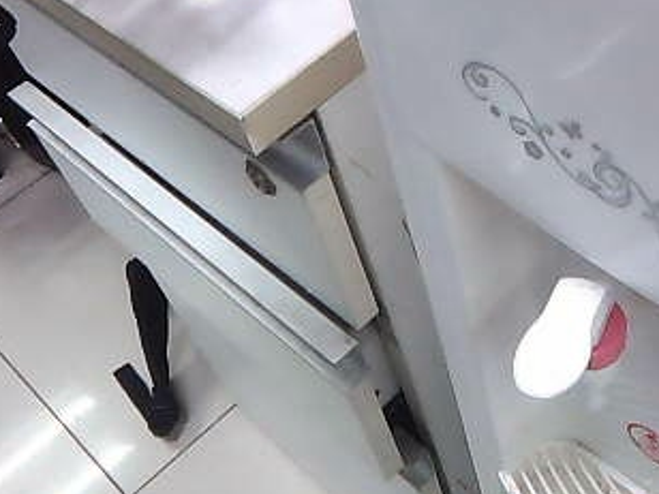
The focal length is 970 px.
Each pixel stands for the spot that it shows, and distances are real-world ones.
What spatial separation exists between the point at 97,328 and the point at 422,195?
50.30 inches

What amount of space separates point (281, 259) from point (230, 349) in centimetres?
28.8

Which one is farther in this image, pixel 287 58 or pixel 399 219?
pixel 399 219

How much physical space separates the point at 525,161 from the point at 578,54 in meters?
0.051

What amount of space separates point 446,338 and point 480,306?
4.1 cm

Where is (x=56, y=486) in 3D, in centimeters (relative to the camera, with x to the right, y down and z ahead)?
(-38.1, 33.6, 137.2)

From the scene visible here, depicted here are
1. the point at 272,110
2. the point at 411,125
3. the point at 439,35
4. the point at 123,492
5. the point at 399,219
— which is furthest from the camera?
the point at 123,492

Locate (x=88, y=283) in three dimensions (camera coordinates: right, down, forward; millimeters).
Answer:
(-393, 60, 1610)

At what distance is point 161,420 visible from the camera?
1354mm

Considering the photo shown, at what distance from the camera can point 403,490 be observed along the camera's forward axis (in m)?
0.802

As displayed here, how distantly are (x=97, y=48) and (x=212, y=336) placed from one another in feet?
1.333

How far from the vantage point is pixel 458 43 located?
0.848 feet

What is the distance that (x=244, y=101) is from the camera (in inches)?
17.51

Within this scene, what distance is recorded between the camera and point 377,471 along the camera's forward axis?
769mm

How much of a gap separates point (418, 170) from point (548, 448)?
0.681ft

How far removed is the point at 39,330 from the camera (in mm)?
1571

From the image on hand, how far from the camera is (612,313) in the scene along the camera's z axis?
11.35 inches

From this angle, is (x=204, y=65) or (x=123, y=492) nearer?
(x=204, y=65)

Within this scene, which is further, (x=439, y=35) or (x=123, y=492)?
(x=123, y=492)

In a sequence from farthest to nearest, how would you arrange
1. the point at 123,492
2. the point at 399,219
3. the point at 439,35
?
the point at 123,492
the point at 399,219
the point at 439,35

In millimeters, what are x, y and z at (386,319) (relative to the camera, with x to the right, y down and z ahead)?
(35, 46, 605)

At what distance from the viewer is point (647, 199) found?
9.20 inches

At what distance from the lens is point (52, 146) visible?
862 millimetres
